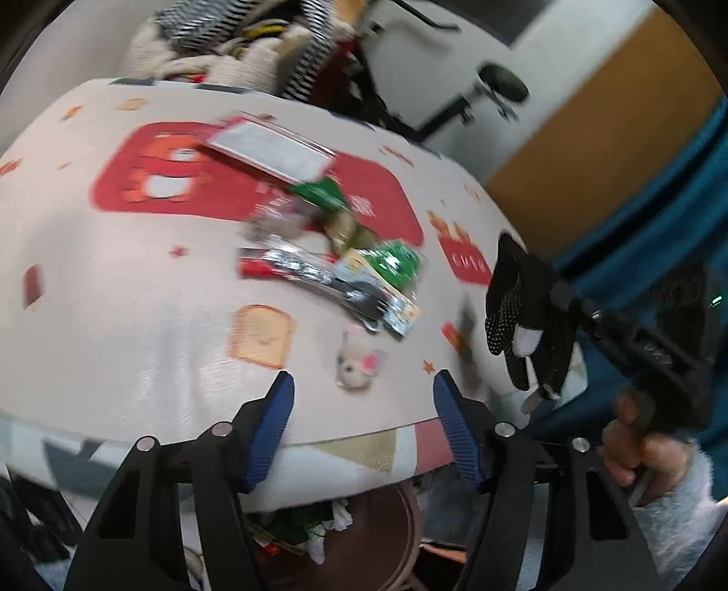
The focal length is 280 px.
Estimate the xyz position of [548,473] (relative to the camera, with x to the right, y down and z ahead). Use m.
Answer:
(0.058, 0.053, 0.060)

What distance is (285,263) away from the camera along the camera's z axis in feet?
0.668

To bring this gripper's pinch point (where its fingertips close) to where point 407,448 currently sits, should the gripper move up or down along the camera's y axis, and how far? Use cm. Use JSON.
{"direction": "down", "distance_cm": 7.5}

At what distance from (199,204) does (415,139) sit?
0.962m

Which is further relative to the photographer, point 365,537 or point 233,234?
point 365,537

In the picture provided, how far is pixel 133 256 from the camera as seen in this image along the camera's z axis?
15.4 centimetres

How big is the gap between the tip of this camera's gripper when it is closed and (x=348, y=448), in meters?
0.074

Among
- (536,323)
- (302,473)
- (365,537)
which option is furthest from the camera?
(365,537)

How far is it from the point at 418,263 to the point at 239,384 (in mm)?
186

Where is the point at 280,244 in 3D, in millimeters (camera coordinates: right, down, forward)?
(-63, -45, 206)

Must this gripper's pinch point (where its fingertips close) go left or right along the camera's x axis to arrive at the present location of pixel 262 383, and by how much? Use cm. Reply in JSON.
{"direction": "left", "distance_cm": 6.2}

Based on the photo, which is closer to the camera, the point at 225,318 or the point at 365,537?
the point at 225,318

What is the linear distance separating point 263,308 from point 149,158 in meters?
0.217

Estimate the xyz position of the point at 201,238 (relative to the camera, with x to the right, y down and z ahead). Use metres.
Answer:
(-0.127, -0.050, 0.191)

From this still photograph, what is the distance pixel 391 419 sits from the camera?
0.192 meters

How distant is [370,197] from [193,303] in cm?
24.3

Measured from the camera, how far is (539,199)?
1.934 ft

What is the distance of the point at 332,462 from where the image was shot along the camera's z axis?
16.0 cm

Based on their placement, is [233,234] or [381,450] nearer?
[381,450]

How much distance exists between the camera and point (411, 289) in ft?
0.893

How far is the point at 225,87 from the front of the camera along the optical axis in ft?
1.134

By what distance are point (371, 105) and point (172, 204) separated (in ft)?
2.809

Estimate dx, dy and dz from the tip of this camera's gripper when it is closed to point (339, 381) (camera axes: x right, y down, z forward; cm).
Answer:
(-1.5, 2.0, 5.9)

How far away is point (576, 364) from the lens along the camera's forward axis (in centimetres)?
39.1

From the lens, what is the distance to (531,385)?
0.297 metres

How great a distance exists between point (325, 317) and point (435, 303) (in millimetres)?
124

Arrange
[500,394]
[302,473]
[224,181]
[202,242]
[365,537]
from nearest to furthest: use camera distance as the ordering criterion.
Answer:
[302,473] < [202,242] < [224,181] < [500,394] < [365,537]
